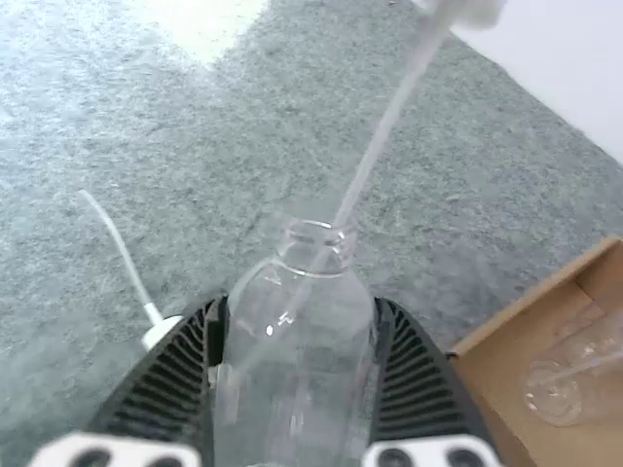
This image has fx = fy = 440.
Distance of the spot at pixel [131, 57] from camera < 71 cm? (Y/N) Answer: Y
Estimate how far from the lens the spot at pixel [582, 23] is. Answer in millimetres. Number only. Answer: 380
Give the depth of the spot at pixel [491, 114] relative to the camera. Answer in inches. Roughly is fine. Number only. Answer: 16
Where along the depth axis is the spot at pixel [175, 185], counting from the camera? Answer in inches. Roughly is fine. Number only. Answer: 12
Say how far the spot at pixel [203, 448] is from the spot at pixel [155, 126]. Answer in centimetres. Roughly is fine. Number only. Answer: 30
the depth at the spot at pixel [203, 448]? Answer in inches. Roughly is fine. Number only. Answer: 3
